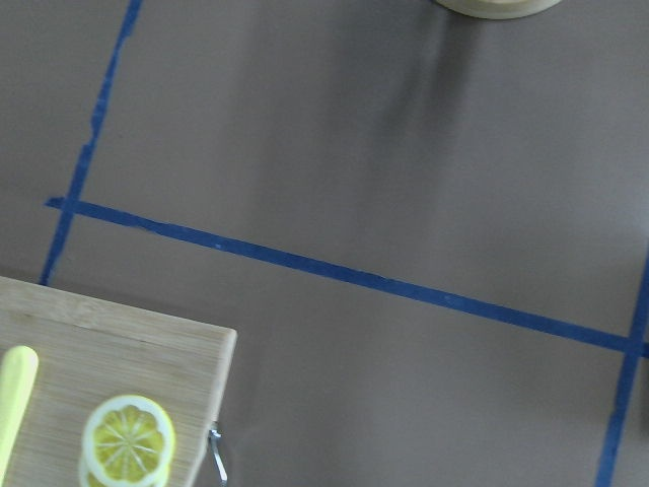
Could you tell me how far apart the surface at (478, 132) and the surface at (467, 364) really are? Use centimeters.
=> ~16.0 cm
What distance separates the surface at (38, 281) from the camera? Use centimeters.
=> Its depth is about 33.4 cm.
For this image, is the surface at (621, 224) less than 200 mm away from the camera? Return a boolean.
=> False
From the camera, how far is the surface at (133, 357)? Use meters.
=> Looks like 0.308 m.
